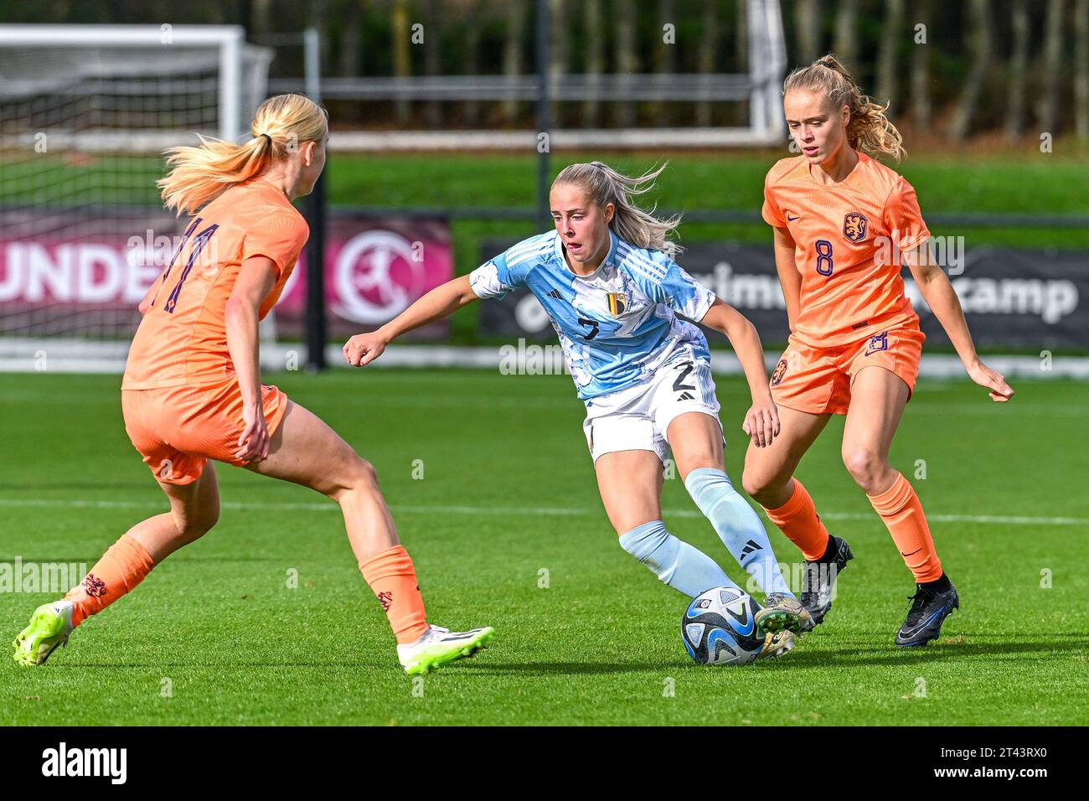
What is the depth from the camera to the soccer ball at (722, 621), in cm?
1124.2
